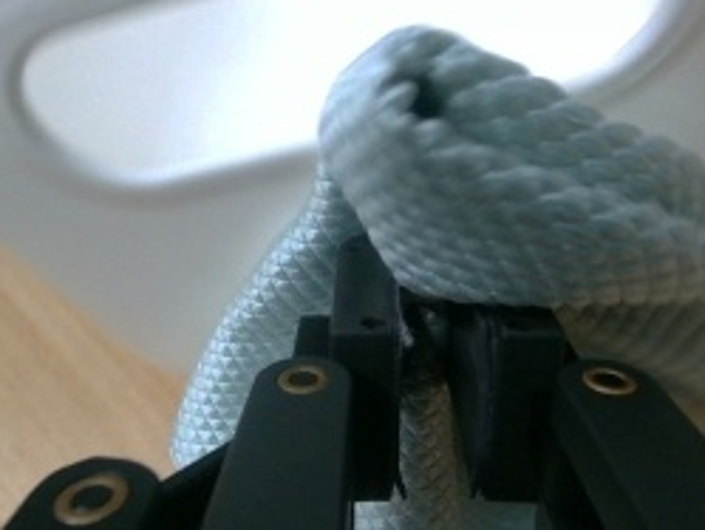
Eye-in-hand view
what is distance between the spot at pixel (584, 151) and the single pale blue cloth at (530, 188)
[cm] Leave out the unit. 1.0
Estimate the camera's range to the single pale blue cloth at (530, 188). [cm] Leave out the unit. 8.0
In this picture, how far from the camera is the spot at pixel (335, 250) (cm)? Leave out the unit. 9.9
